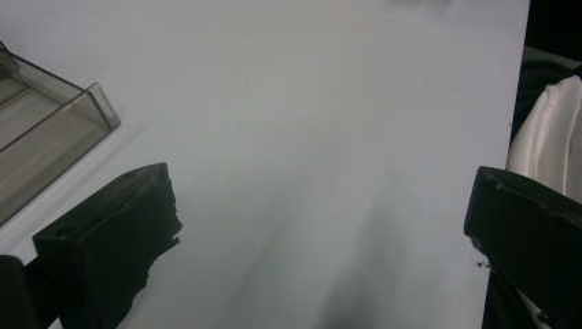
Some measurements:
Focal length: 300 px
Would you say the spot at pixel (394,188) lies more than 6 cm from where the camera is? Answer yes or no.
Yes

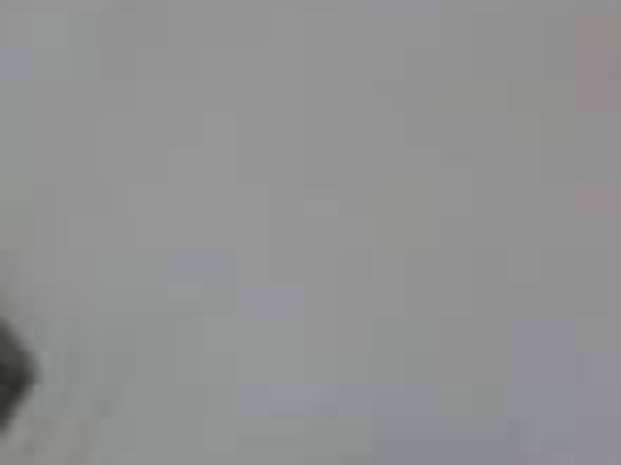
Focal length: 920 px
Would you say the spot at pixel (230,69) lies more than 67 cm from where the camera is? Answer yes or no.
No

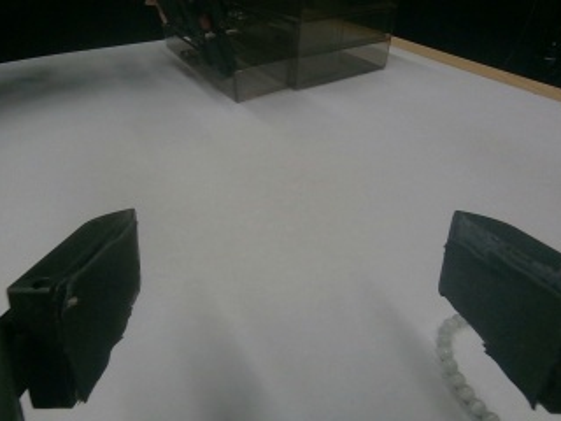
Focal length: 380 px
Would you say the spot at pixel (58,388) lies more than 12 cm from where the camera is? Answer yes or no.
No

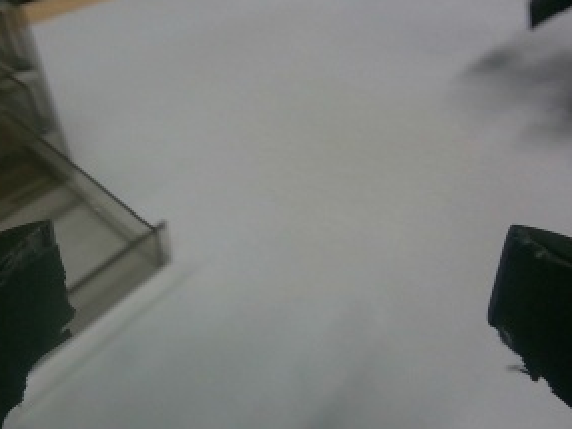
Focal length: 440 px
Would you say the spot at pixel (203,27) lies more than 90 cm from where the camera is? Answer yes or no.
No

